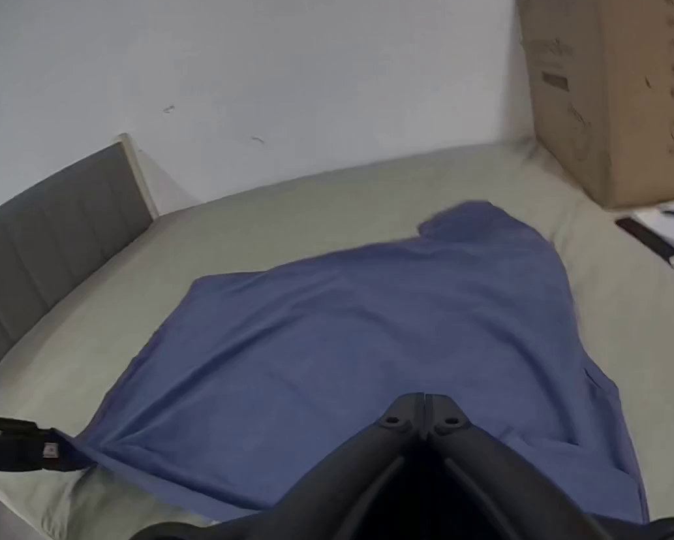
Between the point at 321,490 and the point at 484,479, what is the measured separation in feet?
0.109

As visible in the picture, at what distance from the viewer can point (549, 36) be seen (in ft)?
2.056

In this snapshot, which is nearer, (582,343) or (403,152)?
(582,343)

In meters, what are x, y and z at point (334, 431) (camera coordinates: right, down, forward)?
(-0.008, 0.159, 0.349)

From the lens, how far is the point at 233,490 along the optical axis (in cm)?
31.8

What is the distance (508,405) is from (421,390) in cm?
9.0

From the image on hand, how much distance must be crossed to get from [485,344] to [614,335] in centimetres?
14.5

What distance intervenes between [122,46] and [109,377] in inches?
50.67

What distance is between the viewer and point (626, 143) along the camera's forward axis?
1.489ft

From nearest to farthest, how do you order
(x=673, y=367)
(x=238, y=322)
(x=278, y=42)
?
1. (x=673, y=367)
2. (x=238, y=322)
3. (x=278, y=42)

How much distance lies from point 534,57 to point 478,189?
46.4 centimetres

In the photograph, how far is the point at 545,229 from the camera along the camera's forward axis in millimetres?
533

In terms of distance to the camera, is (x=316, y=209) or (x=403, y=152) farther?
(x=403, y=152)

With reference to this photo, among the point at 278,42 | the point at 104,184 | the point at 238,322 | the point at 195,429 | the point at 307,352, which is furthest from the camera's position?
the point at 104,184

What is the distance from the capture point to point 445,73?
3.260ft

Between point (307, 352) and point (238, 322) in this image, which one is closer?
point (307, 352)

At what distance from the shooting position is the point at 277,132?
1223 millimetres

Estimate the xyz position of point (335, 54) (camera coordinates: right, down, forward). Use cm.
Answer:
(-3.1, -67.0, 104.3)

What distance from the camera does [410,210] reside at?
0.749 m

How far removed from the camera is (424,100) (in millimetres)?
1054

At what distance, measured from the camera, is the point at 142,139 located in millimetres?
1354

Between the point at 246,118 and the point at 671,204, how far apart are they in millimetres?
1257

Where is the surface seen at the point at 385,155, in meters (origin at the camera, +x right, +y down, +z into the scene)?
(0.154, -0.377, 1.178)
